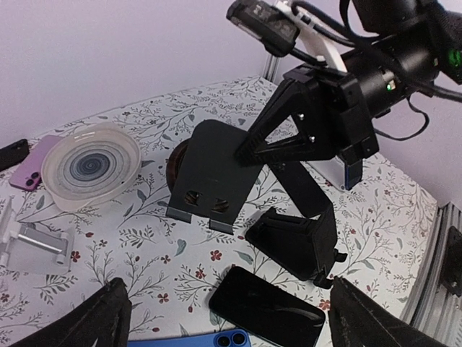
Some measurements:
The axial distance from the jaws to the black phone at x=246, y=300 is 117mm.
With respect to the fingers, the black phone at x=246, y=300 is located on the right.
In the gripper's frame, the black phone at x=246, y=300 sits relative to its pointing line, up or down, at 176mm down.
